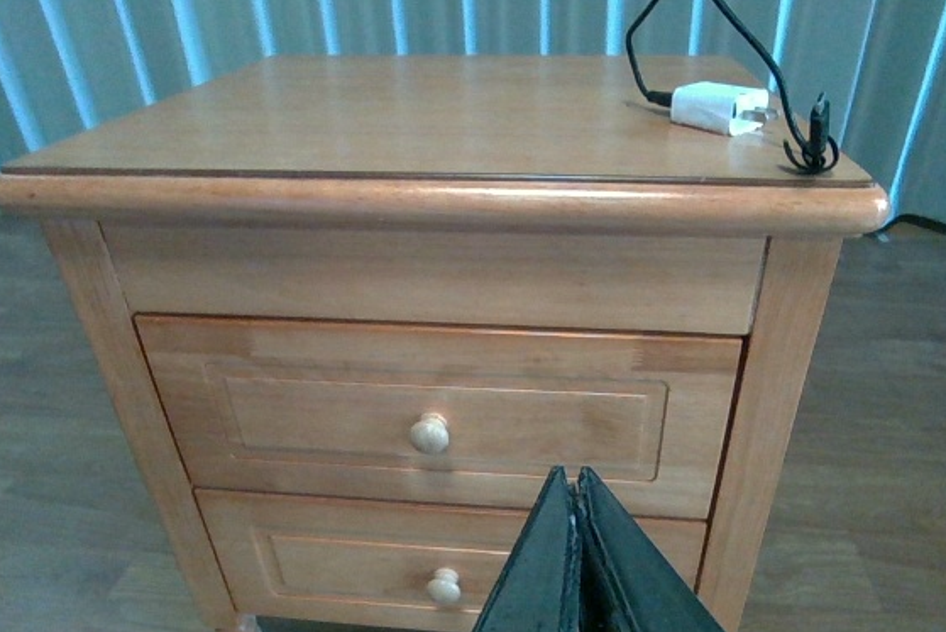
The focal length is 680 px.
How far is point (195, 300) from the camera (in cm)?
40.2
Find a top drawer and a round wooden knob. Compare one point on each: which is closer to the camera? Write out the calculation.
Top drawer: at (422, 277), depth ≈ 37.6 cm
Round wooden knob: at (429, 434), depth ≈ 41.7 cm
Depths: 37.6 < 41.7
Closer: top drawer
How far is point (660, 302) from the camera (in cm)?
37.0
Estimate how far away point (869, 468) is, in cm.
83.8
